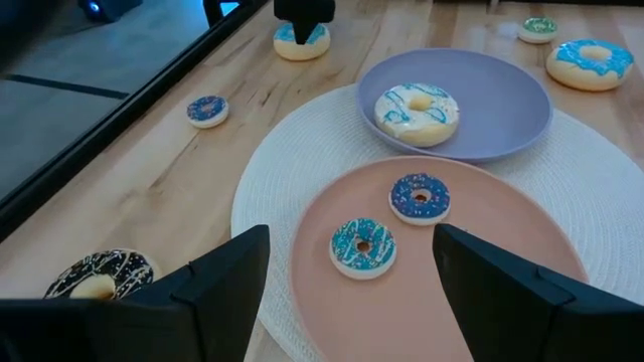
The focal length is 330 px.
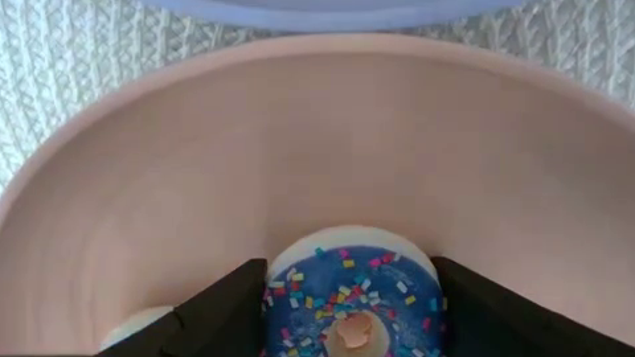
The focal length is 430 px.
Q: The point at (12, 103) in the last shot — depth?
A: 10.8 centimetres
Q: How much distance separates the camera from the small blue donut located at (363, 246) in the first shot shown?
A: 24.5 centimetres
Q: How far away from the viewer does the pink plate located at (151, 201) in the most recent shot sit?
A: 10.0 centimetres
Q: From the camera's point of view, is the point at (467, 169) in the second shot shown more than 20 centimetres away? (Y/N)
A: N
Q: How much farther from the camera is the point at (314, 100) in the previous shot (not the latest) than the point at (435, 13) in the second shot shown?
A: 32.6 centimetres
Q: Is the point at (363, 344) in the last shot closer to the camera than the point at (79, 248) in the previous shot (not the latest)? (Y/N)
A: Y
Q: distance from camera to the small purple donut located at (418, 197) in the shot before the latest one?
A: 27.0 centimetres
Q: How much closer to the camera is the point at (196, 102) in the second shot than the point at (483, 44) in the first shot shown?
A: 38.3 centimetres
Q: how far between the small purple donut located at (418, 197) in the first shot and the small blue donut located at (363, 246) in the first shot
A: 6.5 centimetres
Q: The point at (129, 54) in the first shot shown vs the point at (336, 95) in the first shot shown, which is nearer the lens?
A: the point at (336, 95) in the first shot shown
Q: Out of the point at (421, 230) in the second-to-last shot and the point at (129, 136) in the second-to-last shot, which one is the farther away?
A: the point at (129, 136) in the second-to-last shot
